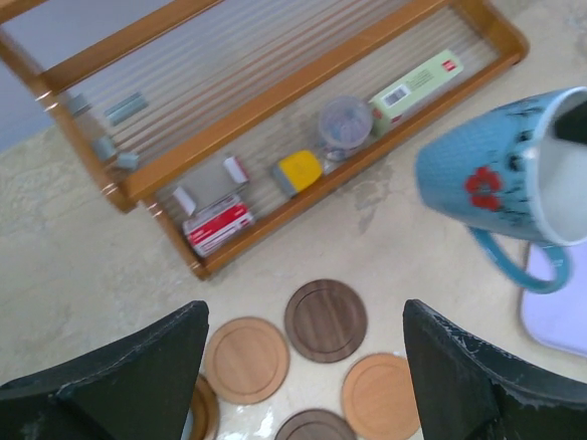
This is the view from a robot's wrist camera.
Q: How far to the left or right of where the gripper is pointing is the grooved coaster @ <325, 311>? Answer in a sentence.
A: The sideways correction needed to align the end effector with the grooved coaster @ <325, 311> is 0.8 centimeters right.
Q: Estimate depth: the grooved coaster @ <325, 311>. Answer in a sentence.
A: The camera is separated from the grooved coaster @ <325, 311> by 42.9 centimeters.
